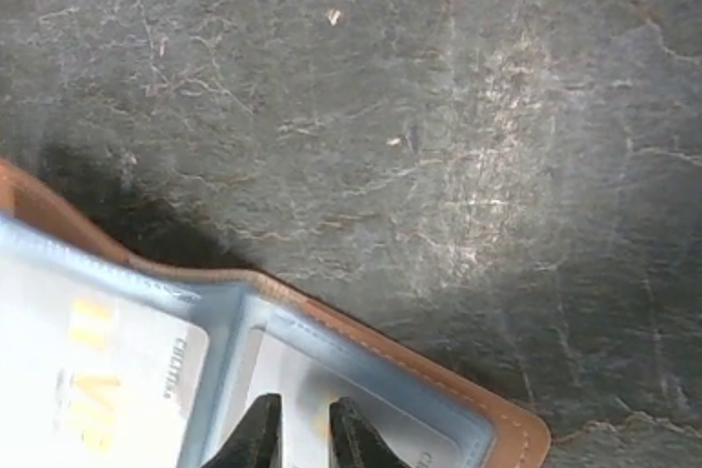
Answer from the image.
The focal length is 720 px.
### Is it a move to the right to line the TCP up with the white credit card at column 86, row 374? (Y/N)
N.

### how much further forward from the jaw tips to the white credit card at column 86, row 374
2.0 centimetres.

